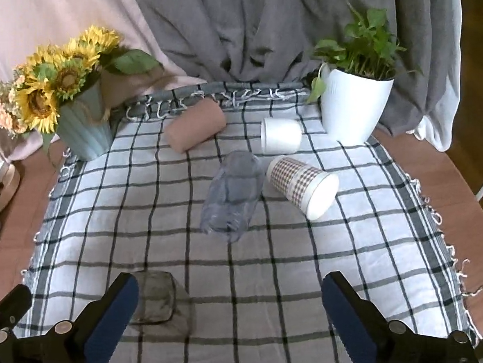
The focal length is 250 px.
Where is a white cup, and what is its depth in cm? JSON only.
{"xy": [281, 135], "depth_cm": 40.7}
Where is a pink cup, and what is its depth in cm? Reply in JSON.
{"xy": [195, 126], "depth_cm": 44.7}
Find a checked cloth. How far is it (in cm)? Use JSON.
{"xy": [267, 272], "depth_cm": 31.6}
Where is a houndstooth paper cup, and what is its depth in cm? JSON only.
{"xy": [302, 186], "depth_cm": 32.7}
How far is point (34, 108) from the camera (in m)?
0.307
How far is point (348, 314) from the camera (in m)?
0.081
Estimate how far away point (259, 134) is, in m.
0.488
